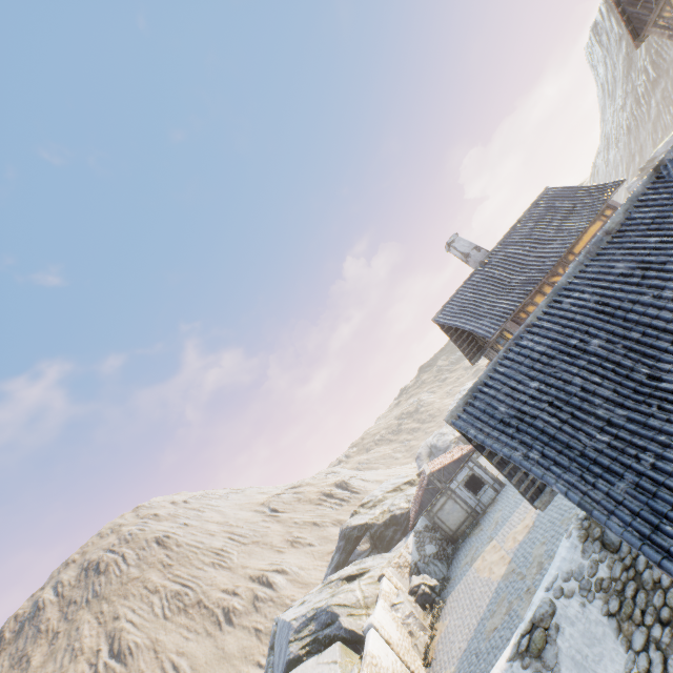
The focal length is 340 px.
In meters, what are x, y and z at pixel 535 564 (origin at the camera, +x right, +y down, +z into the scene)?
(8.35, 9.54, 14.10)

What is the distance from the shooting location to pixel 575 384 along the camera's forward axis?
614 cm

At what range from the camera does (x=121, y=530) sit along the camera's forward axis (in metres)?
75.5

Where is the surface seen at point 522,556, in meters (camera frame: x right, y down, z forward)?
(8.55, 10.15, 15.50)

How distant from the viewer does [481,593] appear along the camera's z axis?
16344 mm

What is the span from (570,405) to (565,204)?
16104 mm

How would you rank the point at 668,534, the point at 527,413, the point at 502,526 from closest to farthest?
the point at 668,534 → the point at 527,413 → the point at 502,526

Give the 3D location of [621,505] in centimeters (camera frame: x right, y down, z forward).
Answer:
(393, 232, 463)

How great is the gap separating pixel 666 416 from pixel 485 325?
430 inches

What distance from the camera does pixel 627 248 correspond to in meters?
7.20

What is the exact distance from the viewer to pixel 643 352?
5.80 m

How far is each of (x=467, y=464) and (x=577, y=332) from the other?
2227 centimetres

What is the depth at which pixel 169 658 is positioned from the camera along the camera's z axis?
41.9m

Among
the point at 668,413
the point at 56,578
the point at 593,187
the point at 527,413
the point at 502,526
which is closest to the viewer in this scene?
the point at 668,413

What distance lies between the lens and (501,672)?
622 centimetres

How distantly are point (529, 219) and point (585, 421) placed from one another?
16362mm

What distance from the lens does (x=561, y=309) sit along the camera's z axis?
7.27 metres

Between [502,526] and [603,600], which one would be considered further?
[502,526]

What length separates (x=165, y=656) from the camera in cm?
4238

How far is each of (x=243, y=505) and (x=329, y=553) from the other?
34.9 m

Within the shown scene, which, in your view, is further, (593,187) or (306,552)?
(306,552)

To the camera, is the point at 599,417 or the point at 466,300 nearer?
the point at 599,417

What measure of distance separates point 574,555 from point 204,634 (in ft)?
181
